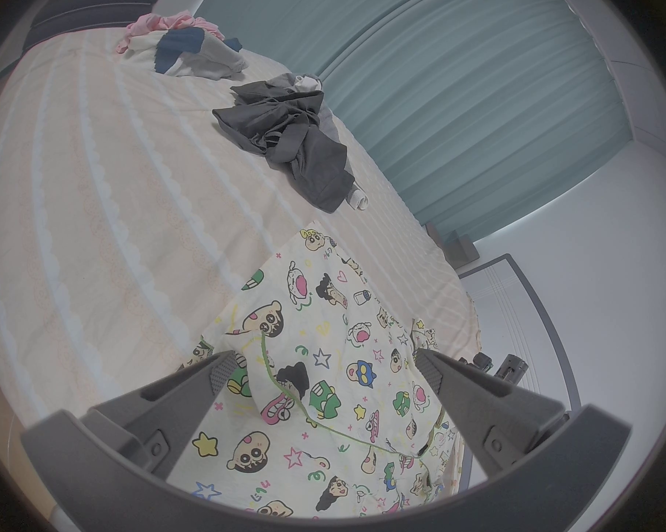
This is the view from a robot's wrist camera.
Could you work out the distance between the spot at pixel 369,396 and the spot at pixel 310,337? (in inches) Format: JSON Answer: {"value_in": 5.2}
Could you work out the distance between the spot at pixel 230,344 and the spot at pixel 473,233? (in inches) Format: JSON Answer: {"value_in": 72.7}
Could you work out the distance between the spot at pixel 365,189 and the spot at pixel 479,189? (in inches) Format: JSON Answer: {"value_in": 46.1}
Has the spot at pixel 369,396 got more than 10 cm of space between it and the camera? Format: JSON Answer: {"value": true}
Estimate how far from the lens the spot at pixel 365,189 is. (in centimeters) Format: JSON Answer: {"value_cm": 65.3}
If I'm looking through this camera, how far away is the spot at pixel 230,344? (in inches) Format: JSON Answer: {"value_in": 6.2}
